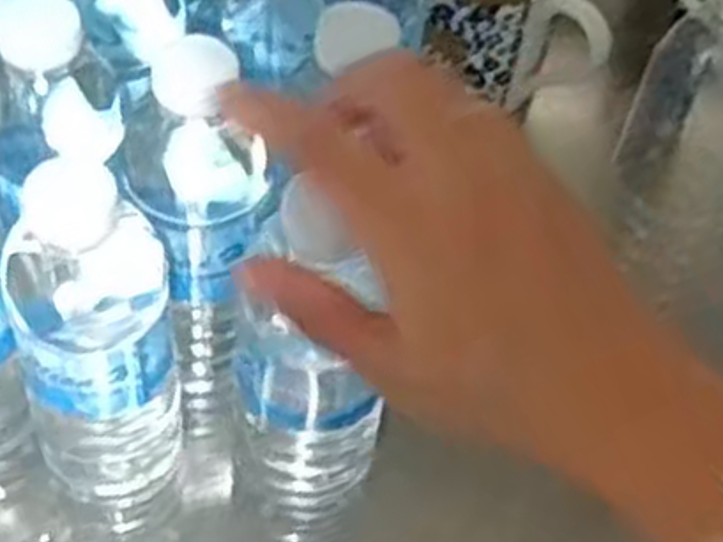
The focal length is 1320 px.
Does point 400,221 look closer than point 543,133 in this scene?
Yes

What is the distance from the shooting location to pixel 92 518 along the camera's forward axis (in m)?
0.586

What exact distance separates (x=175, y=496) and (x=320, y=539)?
69mm

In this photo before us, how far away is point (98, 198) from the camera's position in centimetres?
44.0

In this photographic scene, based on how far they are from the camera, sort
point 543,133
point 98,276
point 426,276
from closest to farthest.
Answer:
point 426,276 < point 98,276 < point 543,133

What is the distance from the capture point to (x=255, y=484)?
0.598m

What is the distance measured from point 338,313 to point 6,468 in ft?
0.880

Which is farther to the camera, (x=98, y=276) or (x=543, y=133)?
(x=543, y=133)

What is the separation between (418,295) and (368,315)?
16 millimetres

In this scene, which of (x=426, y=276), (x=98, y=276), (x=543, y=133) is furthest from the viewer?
(x=543, y=133)

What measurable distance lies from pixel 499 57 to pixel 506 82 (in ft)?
0.072

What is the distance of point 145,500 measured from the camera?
0.592 meters

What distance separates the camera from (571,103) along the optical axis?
30.77 inches

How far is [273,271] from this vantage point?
1.269 feet

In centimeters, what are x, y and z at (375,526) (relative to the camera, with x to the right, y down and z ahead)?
(0.6, 11.6, 59.2)

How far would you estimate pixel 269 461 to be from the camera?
601mm

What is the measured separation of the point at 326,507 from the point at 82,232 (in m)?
0.212

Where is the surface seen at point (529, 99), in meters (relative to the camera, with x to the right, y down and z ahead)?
(0.094, -0.096, 0.755)

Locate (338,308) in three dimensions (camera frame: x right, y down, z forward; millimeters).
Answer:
(-7, 11, 385)

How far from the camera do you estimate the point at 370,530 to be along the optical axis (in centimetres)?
59.1

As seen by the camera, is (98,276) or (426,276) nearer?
(426,276)

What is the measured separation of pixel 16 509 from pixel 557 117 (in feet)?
1.281

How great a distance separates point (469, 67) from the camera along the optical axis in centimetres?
70.9
